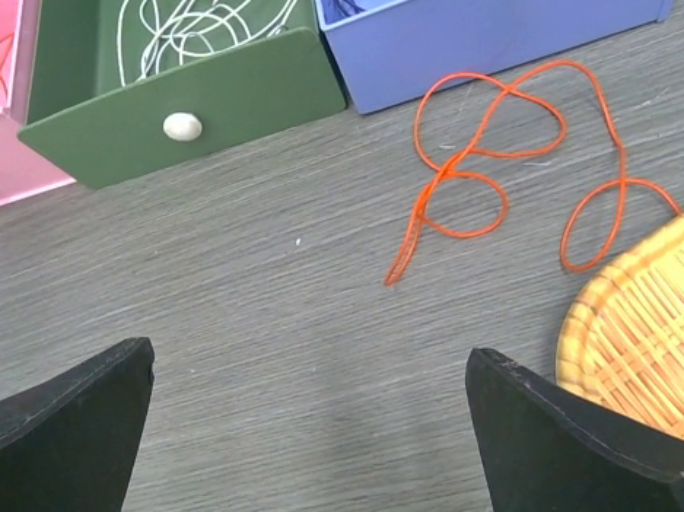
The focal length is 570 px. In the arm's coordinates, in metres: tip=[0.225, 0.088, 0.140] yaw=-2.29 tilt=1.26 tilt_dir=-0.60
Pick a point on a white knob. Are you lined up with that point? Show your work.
White knob: pixel (184, 127)
Where the gripper would land if lowered vertically: (407, 431)
Offset right in the picture ~ -0.109 m
Offset up in the picture ~ 0.167 m
Picture right, in the arm's axes = (cos(yaw), sin(yaw)) = (cos(-2.29), sin(-2.29)) = (-0.659, -0.752)
Picture up, in the arm's axes = (-sin(yaw), cos(yaw)) = (0.752, -0.659)
Move = offset right * picture right + offset up * picture up = -0.109 * (-0.659, -0.752) + 0.167 * (0.752, -0.659) = (0.197, -0.028) m
Target = tip + move = (0.225, 0.088) + (0.197, -0.028) = (0.422, 0.060) m
Distance to move = sqrt(0.197**2 + (-0.028)**2) = 0.199 m
Lined up (within 0.02 m)? 0.199 >= 0.02, so no
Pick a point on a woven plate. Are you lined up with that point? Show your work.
Woven plate: pixel (670, 340)
Where the gripper would land if lowered vertically: (407, 431)
Offset right in the picture ~ 0.112 m
Offset up in the picture ~ 0.030 m
Picture right, in the arm's axes = (cos(yaw), sin(yaw)) = (cos(-2.29), sin(-2.29)) = (-0.659, -0.752)
Picture up, in the arm's axes = (-sin(yaw), cos(yaw)) = (0.752, -0.659)
Move = offset right * picture right + offset up * picture up = 0.112 * (-0.659, -0.752) + 0.030 * (0.752, -0.659) = (-0.051, -0.104) m
Target = tip + move = (0.225, 0.088) + (-0.051, -0.104) = (0.174, -0.016) m
Distance to move = sqrt((-0.051)**2 + (-0.104)**2) = 0.116 m
Lined up (within 0.02 m)? 0.116 >= 0.02, so no
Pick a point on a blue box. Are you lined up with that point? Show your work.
Blue box: pixel (546, 0)
Where the gripper would land if lowered vertically: (407, 431)
Offset right in the picture ~ 0.086 m
Offset up in the picture ~ 0.191 m
Picture right, in the arm's axes = (cos(yaw), sin(yaw)) = (cos(-2.29), sin(-2.29)) = (-0.659, -0.752)
Picture up, in the arm's axes = (-sin(yaw), cos(yaw)) = (0.752, -0.659)
Move = offset right * picture right + offset up * picture up = 0.086 * (-0.659, -0.752) + 0.191 * (0.752, -0.659) = (0.087, -0.191) m
Target = tip + move = (0.225, 0.088) + (0.087, -0.191) = (0.312, -0.103) m
Distance to move = sqrt(0.087**2 + (-0.191)**2) = 0.210 m
Lined up (within 0.02 m)? 0.210 >= 0.02, so no
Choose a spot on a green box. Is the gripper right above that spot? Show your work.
Green box: pixel (96, 127)
Where the gripper would land if lowered vertically: (407, 431)
Offset right in the picture ~ -0.158 m
Offset up in the picture ~ 0.170 m
Picture right, in the arm's axes = (cos(yaw), sin(yaw)) = (cos(-2.29), sin(-2.29)) = (-0.659, -0.752)
Picture up, in the arm's axes = (-sin(yaw), cos(yaw)) = (0.752, -0.659)
Move = offset right * picture right + offset up * picture up = -0.158 * (-0.659, -0.752) + 0.170 * (0.752, -0.659) = (0.232, 0.007) m
Target = tip + move = (0.225, 0.088) + (0.232, 0.007) = (0.457, 0.095) m
Distance to move = sqrt(0.232**2 + 0.007**2) = 0.232 m
Lined up (within 0.02 m)? 0.232 >= 0.02, so no
